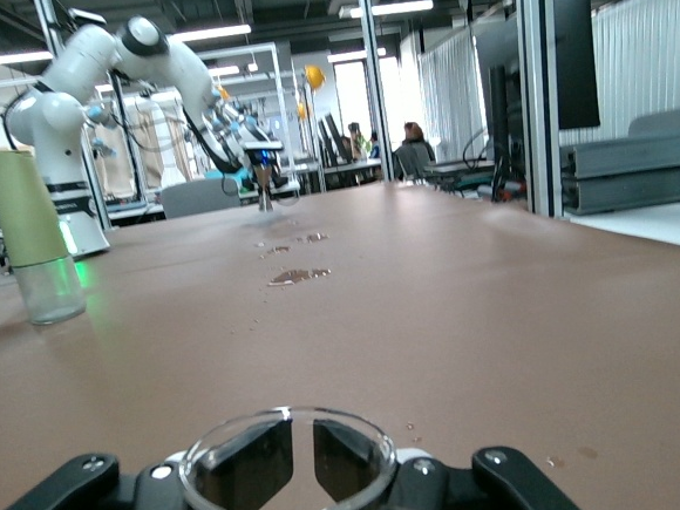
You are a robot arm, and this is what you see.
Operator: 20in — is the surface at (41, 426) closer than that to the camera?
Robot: Yes
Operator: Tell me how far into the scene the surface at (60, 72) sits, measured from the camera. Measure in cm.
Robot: Around 105.5cm
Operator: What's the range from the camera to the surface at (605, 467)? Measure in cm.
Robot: Around 22.2cm
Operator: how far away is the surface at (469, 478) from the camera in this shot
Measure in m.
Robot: Around 0.107m
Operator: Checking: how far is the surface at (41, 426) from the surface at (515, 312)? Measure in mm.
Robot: Around 408mm
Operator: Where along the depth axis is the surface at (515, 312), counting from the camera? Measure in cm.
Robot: Around 41.9cm
